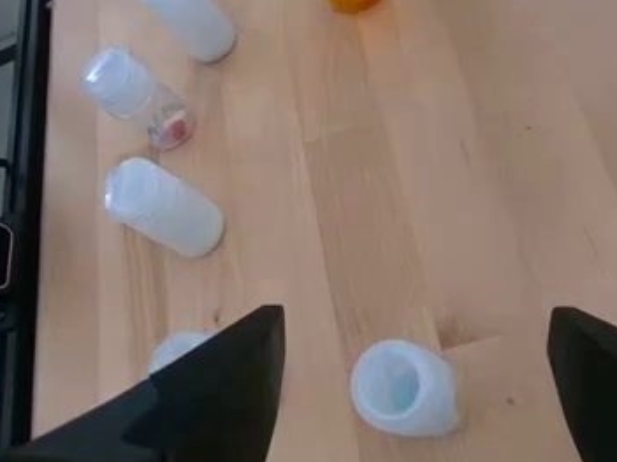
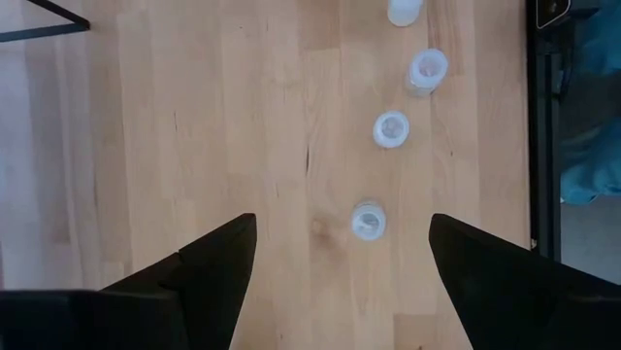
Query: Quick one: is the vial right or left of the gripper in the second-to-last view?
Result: left
